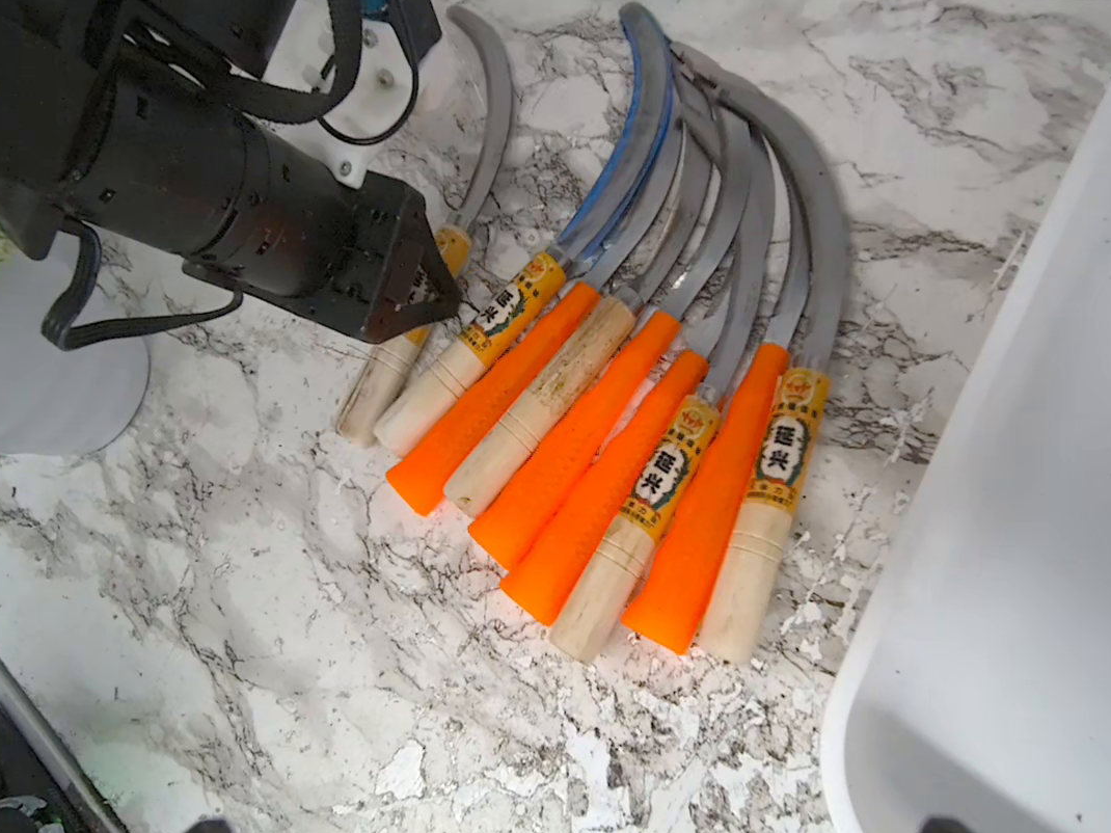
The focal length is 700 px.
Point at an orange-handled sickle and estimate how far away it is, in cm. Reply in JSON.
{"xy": [463, 425], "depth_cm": 35.9}
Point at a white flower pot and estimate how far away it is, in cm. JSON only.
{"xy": [21, 395], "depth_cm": 37.0}
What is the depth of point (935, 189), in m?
0.344
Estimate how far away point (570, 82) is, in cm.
41.8
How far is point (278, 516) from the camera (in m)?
0.400
